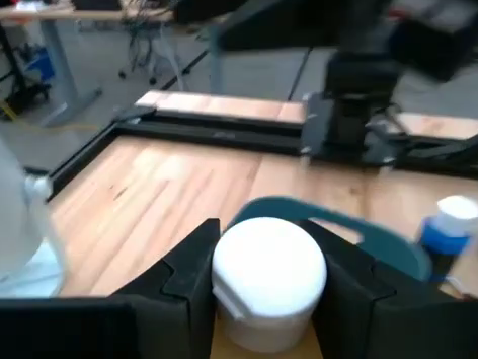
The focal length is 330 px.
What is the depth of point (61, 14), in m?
1.809
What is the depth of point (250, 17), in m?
0.137
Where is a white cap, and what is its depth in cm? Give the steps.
Pixel: (460, 215)
Endpoints: (451, 236), (464, 197)
Apparent span = √((464 - 451)² + (236 - 197)²) = 41 px
True span ≈ 3.3 cm
Distance from the camera = focal length × true span / apparent span = 330 × 3.3 / 41 = 26.6 cm
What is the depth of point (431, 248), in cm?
26.4
